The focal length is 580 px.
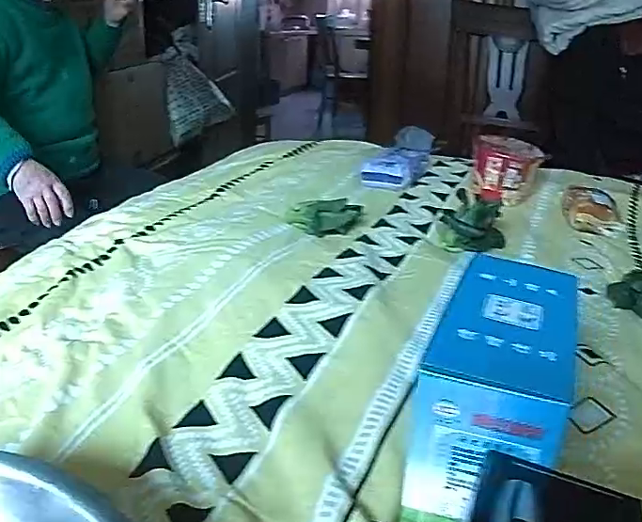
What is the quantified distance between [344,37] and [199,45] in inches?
106.98

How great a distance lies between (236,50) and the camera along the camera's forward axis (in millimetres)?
2520

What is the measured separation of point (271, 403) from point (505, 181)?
68.2 cm

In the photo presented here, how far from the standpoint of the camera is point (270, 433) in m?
0.445

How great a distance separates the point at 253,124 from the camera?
307.1cm

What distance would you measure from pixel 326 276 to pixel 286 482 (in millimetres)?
340

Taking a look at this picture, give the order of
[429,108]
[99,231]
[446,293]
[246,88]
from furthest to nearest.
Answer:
[246,88] → [429,108] → [99,231] → [446,293]

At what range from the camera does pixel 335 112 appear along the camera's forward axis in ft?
15.921

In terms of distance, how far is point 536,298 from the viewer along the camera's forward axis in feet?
1.177

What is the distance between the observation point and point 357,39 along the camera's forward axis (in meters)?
4.320

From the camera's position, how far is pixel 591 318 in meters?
0.627

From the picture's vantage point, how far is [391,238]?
2.775ft

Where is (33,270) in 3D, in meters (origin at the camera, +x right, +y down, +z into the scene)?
(-0.394, -0.004, 0.727)

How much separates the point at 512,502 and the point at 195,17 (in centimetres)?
222.3

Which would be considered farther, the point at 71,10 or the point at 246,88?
the point at 246,88

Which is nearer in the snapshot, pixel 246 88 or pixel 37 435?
pixel 37 435

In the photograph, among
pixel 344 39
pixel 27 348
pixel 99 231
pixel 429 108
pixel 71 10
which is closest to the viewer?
pixel 27 348

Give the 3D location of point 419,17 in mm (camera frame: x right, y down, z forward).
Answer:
(326, -901, 1967)

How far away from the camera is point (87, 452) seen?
1.350 feet

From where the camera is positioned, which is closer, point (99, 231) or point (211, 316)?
point (211, 316)

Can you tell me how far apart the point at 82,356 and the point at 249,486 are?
0.252 meters

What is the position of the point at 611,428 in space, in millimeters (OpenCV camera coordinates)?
(248, 137, 436)

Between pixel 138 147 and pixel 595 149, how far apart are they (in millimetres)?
1342
